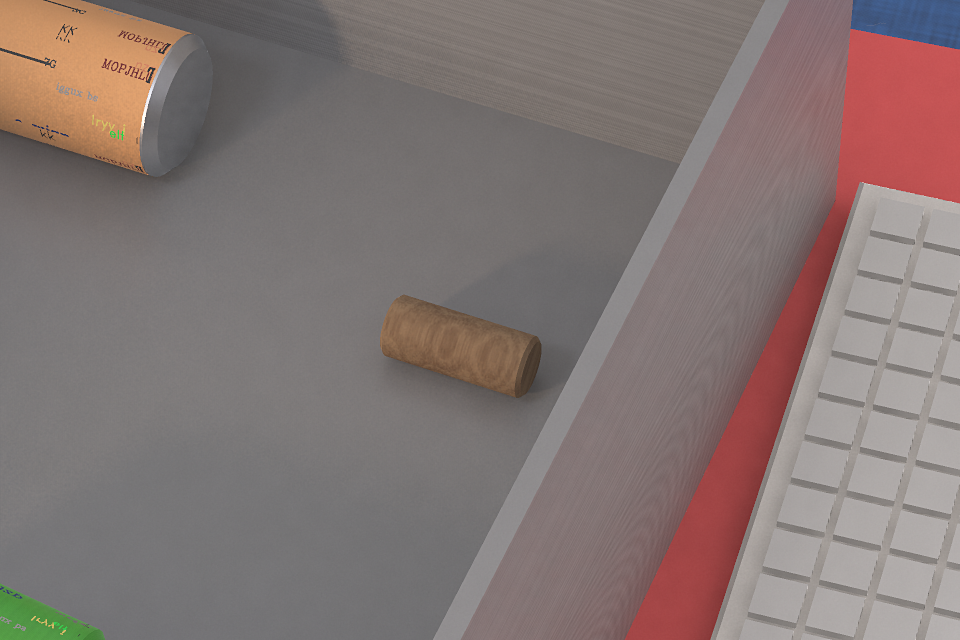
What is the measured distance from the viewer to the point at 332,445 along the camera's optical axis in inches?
49.44

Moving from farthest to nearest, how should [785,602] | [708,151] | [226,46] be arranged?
[226,46]
[785,602]
[708,151]

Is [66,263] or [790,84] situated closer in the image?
[790,84]

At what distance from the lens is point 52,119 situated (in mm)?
1313

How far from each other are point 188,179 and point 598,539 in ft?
0.916

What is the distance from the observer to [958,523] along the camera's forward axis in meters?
1.217

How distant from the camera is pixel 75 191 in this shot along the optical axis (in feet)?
4.371

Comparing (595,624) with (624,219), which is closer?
(595,624)

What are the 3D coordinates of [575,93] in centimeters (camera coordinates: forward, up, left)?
(133.1, 8.2, -3.4)

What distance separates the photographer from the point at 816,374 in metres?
1.259

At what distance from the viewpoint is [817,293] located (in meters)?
1.300

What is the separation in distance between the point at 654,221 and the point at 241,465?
218 mm

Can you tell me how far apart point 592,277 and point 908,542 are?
0.163m

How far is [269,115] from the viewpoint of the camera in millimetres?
1355

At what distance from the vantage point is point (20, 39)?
1.311 meters

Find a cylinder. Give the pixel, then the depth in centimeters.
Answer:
(460, 346), 125.7 centimeters

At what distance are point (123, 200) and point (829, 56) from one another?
0.265 meters

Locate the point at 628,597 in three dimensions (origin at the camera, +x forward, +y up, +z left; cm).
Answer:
(119.2, -9.0, -4.8)
